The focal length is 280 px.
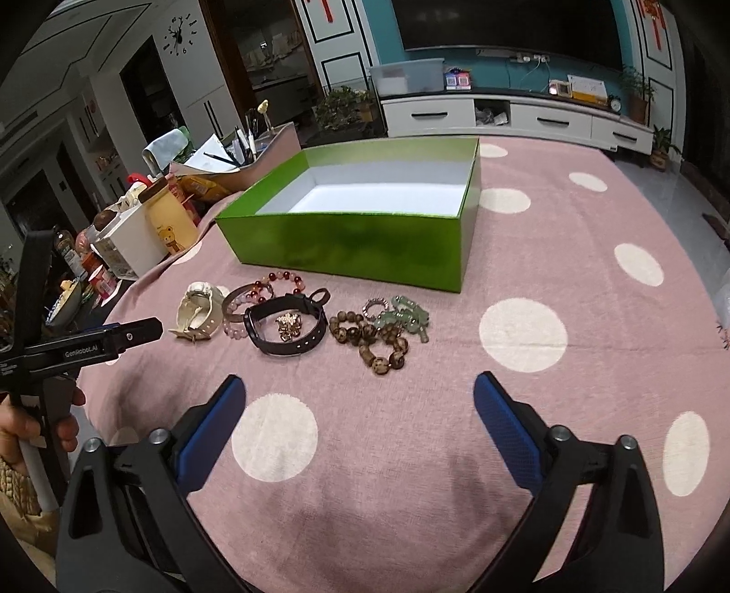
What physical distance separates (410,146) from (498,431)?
0.356 m

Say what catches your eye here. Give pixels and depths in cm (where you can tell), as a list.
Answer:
- brown wooden bead bracelet (369,340)
- pale green stone bracelet (405,316)
- open green rectangular cardboard box (356,241): 23.1 cm
- black-strapped wristwatch (287,326): 23.4 cm

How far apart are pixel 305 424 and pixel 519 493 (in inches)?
5.85

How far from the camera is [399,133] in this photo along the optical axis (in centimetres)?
167.3

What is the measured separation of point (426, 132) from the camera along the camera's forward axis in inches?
63.23

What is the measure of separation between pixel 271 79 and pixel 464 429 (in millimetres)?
4561

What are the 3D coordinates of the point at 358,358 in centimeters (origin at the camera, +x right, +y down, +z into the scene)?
(-0.2, 4.7, 20.9)

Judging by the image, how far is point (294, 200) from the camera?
1.358 feet

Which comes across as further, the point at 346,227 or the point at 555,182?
the point at 555,182

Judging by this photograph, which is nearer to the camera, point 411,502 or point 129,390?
point 411,502

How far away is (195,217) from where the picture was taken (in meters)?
0.501

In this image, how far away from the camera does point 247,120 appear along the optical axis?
0.509 m

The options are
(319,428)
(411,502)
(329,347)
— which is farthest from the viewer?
(329,347)

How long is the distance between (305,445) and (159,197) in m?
0.451

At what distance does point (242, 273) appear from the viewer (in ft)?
1.073

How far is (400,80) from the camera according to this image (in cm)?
139.5

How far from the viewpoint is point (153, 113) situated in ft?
7.964

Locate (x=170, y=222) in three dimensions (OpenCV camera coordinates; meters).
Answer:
(-0.331, -0.127, 0.393)
